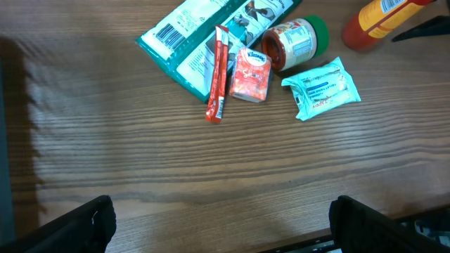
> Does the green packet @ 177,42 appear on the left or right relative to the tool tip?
left
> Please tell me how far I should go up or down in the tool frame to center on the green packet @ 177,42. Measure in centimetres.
The gripper should go 3.5 centimetres up.
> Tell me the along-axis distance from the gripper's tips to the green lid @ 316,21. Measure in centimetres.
That'd be 30.5 centimetres.
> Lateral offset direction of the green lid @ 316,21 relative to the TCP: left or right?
Right.
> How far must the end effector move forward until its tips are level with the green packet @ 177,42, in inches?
About 11.6 inches, forward only.
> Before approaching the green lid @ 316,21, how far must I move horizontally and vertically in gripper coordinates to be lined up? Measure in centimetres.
Go 13.7 centimetres right and 6.5 centimetres up.
